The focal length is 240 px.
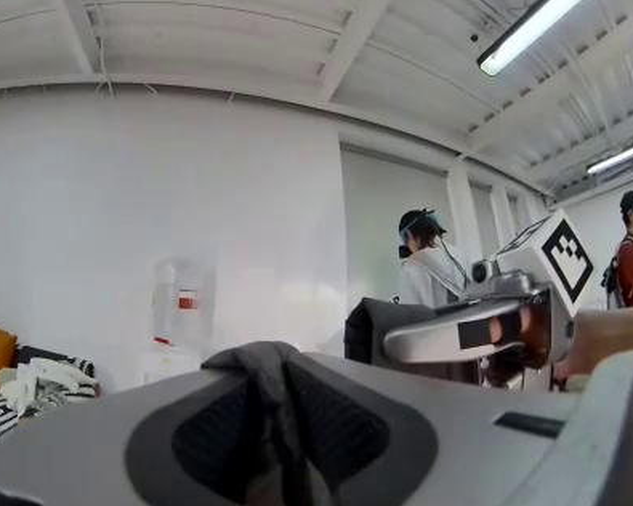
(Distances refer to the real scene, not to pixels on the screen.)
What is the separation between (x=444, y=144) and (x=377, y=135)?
852mm

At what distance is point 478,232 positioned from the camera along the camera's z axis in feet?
8.686

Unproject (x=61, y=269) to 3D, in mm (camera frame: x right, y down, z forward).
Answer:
(-1555, 143, 990)

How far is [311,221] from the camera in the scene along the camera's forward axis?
1.761 meters

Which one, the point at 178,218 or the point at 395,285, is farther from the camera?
the point at 395,285

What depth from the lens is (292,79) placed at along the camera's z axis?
172.5 cm

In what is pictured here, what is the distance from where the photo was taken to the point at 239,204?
155.5 centimetres

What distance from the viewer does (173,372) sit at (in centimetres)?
95.2

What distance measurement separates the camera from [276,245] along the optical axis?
161.3 cm

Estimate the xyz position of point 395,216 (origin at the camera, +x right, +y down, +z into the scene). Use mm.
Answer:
(753, -335, 2316)

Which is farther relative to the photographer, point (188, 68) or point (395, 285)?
point (395, 285)

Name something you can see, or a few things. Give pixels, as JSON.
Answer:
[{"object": "cloth", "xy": [290, 473]}]

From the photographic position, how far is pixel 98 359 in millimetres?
1013

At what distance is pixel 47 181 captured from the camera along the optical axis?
990 millimetres

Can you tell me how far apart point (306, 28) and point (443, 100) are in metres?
1.460

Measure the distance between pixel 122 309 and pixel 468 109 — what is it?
11.223ft

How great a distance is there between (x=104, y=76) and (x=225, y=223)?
1552 mm
